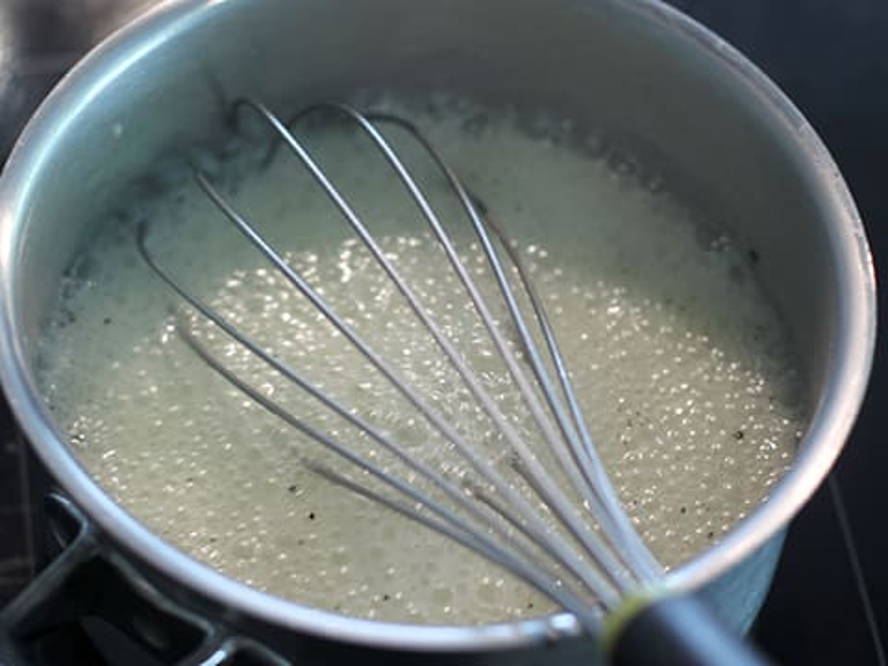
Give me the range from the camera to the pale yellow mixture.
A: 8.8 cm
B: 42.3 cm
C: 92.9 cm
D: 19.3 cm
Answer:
B
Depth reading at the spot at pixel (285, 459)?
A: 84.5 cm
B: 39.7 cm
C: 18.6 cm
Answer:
B
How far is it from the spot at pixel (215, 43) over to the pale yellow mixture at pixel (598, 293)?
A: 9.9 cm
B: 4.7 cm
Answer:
A
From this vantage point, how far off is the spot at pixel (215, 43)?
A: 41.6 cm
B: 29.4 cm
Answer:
A
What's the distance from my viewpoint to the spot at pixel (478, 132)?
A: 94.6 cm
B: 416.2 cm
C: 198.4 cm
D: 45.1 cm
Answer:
D
